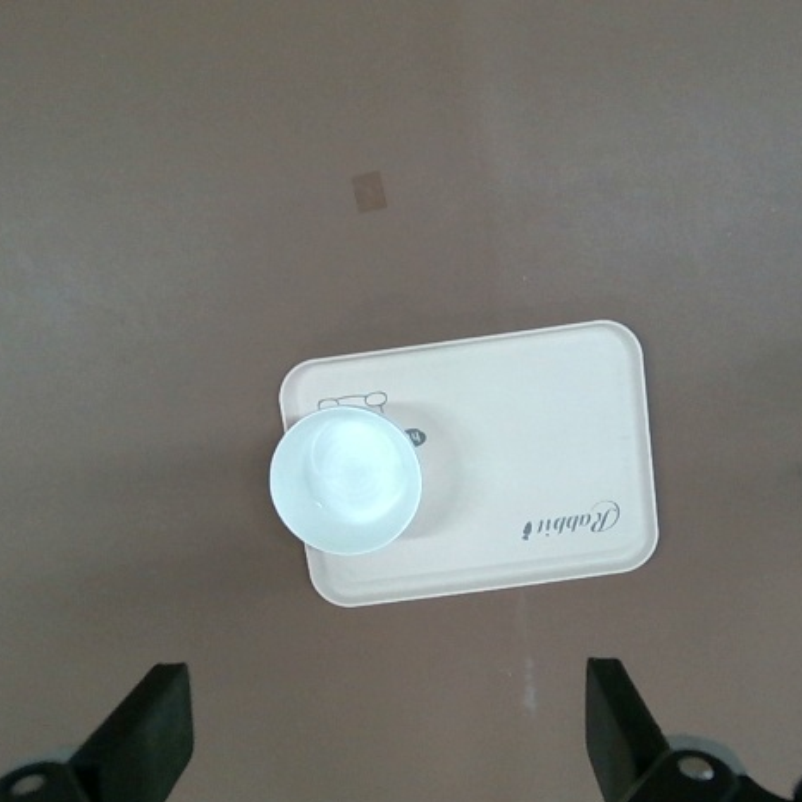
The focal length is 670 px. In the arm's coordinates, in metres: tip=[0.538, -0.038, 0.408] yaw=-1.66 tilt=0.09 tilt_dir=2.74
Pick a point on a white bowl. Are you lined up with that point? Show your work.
White bowl: pixel (346, 468)
Spot straight below the gripper: (434, 412)
Gap right in the picture ≈ -0.074 m
Gap up in the picture ≈ -0.044 m
Picture right, in the arm's axes = (cos(yaw), sin(yaw)) = (cos(-1.66), sin(-1.66)) = (-0.089, -0.996)
Picture up, in the arm's axes = (-sin(yaw), cos(yaw)) = (0.996, -0.089)
Move = gap right × picture right + gap up × picture up = -0.074 × (-0.089, -0.996) + (-0.044) × (0.996, -0.089) = (-0.037, 0.078) m
New position = tip + move = (0.538, -0.038) + (-0.037, 0.078) = (0.501, 0.040) m
Distance to move = √((-0.037)² + 0.078²) = 0.086 m
Lined up (within 0.02 m)? 0.086 ≥ 0.02, so no
